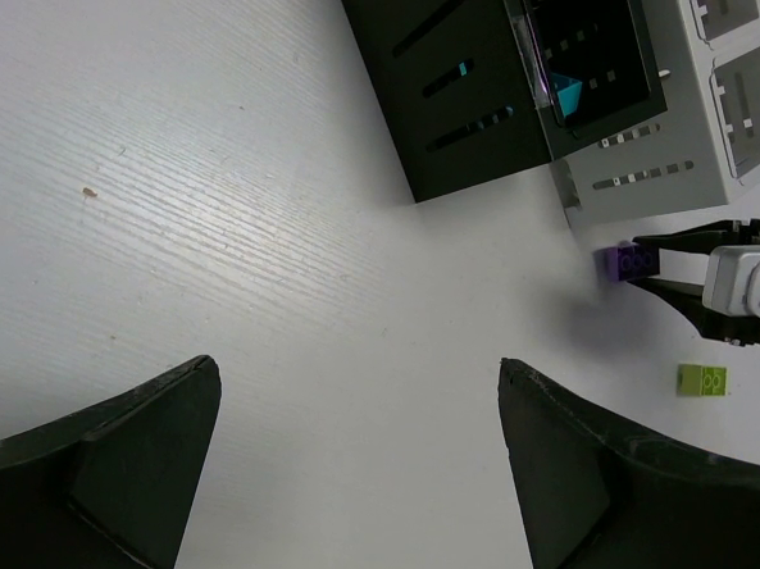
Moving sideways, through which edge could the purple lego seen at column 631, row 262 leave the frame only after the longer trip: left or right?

left

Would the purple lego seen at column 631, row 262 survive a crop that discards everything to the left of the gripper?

yes

